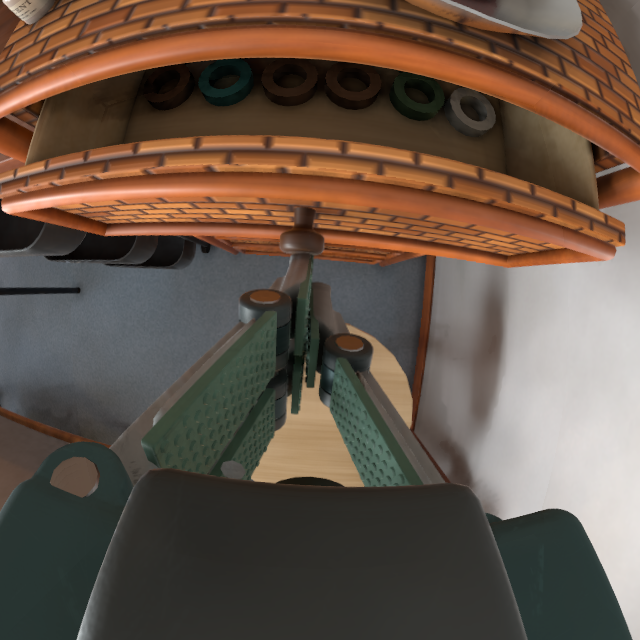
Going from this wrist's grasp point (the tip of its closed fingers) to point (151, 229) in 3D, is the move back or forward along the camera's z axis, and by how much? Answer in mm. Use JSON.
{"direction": "forward", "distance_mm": 47}

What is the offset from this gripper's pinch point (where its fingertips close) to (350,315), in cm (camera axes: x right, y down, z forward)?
(9.8, -1.1, 76.6)

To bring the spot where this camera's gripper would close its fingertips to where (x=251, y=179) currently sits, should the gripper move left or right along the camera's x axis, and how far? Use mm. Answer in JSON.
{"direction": "left", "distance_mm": 21}

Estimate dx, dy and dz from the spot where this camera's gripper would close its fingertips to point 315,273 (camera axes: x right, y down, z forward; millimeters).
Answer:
(-6, -135, 750)

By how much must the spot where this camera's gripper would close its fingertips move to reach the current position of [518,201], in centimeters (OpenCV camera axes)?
(9.6, -5.1, -6.0)

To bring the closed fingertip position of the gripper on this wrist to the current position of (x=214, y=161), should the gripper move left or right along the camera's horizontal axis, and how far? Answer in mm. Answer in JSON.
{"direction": "left", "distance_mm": 35}

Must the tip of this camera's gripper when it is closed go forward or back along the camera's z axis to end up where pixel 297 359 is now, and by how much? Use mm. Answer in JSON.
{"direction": "back", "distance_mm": 32}

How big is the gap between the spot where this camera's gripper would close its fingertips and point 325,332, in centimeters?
3.9

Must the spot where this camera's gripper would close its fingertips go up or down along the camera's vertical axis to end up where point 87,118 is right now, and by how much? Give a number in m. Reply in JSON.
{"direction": "up", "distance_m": 0.150}

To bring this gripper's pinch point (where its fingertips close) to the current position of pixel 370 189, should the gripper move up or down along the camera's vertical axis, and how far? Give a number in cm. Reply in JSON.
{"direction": "up", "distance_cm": 5.0}

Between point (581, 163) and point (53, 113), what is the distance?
1.142ft

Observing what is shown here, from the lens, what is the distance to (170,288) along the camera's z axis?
2.994 ft

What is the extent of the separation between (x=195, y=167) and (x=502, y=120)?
28.2cm

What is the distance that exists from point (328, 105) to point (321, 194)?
6.41 inches

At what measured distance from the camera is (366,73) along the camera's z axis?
0.20 meters

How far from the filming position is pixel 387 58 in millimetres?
95

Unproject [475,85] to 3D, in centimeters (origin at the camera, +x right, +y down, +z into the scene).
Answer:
(6.7, -10.2, 9.9)

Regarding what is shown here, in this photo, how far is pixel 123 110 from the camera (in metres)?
0.20

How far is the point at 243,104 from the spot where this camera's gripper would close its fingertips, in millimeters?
192

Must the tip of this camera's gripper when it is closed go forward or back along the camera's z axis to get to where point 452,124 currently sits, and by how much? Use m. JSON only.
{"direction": "forward", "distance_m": 0.048}
